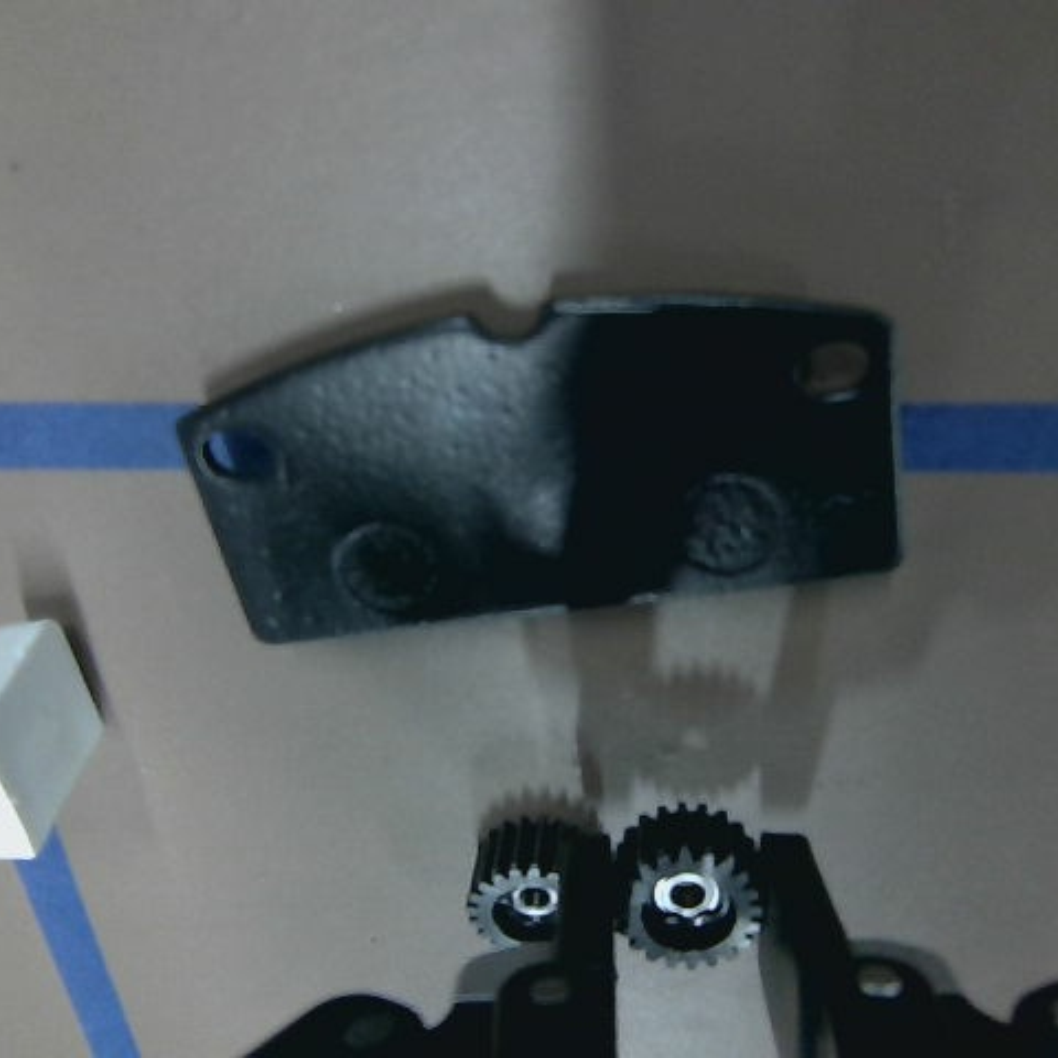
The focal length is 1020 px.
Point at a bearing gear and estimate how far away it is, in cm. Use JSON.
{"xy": [691, 902], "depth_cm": 14.5}
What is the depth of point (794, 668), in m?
0.153
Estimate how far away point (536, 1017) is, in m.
0.108
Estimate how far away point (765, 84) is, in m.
0.116
